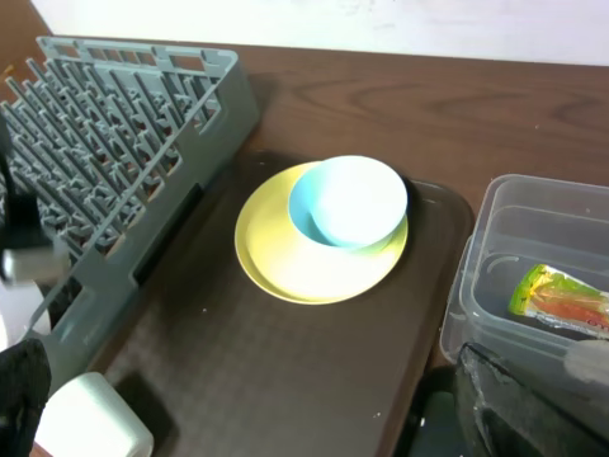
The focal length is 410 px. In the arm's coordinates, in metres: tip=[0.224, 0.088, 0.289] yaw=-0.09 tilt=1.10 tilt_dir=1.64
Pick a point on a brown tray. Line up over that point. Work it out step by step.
Brown tray: pixel (254, 375)
Where the gripper would land: below the image
Offset right in the image ≈ -0.082 m
Offset up in the image ≈ 0.093 m
Image right, in the arm's axes = (cos(yaw), sin(yaw)) = (cos(-0.09), sin(-0.09)) = (0.996, -0.090)
Image up, in the arm's axes = (-sin(yaw), cos(yaw)) = (0.090, 0.996)
Move = offset right × image right + offset up × image up = -0.082 × (0.996, -0.090) + 0.093 × (0.090, 0.996) = (-0.073, 0.100) m
Target = tip + move = (0.224, 0.088) + (-0.073, 0.100) = (0.151, 0.188) m
Length of the move = √((-0.073)² + 0.100²) = 0.124 m
Lined up to begin with (within 0.02 m)? 0.124 ≥ 0.02, so no
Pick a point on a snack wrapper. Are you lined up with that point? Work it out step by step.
Snack wrapper: pixel (556, 298)
Where the gripper would land: below the image
Offset right in the image ≈ 0.182 m
Offset up in the image ≈ 0.126 m
Image right, in the arm's axes = (cos(yaw), sin(yaw)) = (cos(-0.09), sin(-0.09)) = (0.996, -0.090)
Image up, in the arm's axes = (-sin(yaw), cos(yaw)) = (0.090, 0.996)
Move = offset right × image right + offset up × image up = 0.182 × (0.996, -0.090) + 0.126 × (0.090, 0.996) = (0.193, 0.109) m
Target = tip + move = (0.224, 0.088) + (0.193, 0.109) = (0.417, 0.197) m
Length of the move = √(0.193² + 0.109²) = 0.222 m
Lined up (within 0.02 m)? 0.222 ≥ 0.02, so no
